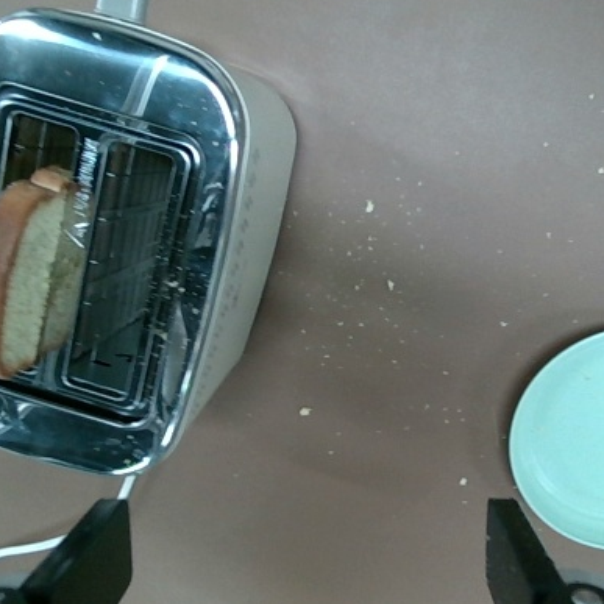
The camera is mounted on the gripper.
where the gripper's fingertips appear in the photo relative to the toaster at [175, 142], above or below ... below
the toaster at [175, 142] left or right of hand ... left
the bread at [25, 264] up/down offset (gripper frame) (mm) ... up by 60
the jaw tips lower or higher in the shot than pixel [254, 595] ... higher
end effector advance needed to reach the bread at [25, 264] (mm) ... 128
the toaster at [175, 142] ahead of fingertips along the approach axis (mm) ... 149
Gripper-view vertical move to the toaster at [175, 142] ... up
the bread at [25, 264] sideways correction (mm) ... left by 144
